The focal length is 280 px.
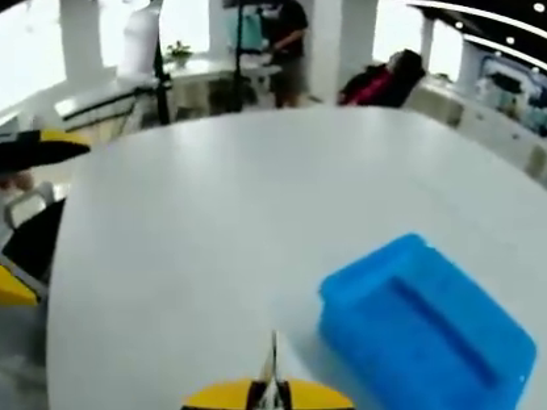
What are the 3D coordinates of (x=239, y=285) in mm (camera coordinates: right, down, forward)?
(-31, 74, 248)

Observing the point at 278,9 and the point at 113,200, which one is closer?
the point at 113,200

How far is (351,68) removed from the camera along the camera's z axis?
3537 millimetres

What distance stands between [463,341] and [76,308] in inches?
14.51

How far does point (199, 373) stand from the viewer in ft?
0.565

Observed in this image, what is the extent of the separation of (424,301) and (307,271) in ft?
0.397

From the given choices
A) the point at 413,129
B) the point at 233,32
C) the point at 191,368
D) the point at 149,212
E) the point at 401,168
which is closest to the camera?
the point at 191,368

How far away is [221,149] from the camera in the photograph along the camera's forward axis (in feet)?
1.707

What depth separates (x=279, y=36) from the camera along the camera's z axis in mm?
2065

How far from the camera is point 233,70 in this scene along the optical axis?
196.5 cm

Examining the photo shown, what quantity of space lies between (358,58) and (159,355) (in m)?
4.193

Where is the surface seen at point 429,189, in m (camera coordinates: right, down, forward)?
(0.270, -0.034, 0.431)

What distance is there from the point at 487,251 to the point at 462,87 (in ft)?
18.397

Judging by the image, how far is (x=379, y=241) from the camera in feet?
1.017

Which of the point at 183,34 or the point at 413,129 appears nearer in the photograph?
the point at 413,129

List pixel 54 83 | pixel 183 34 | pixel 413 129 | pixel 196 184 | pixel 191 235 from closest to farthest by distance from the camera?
1. pixel 191 235
2. pixel 196 184
3. pixel 413 129
4. pixel 54 83
5. pixel 183 34

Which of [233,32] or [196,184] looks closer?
[196,184]

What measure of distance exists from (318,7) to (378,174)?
13.265 feet

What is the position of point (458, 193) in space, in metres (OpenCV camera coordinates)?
(0.339, -0.032, 0.433)

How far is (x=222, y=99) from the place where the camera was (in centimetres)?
256.1

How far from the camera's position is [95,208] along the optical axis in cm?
34.8

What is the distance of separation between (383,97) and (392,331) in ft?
5.727

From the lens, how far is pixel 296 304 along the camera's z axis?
23.3 cm
